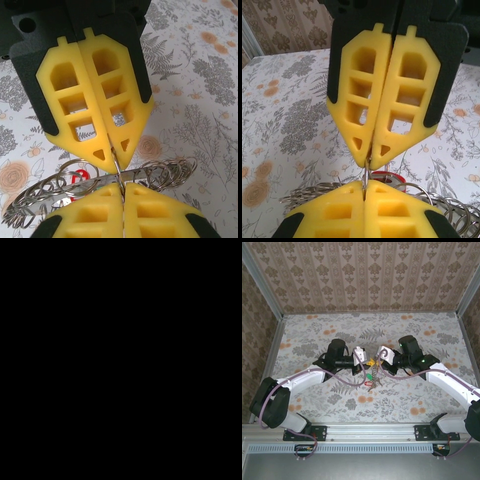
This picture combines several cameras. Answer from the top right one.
Does the red key near x=391, y=177 sit on the left-hand side of the gripper in this picture? (Y/N) N
what depth is the red key near x=391, y=177 at
(Unit: mm) 276
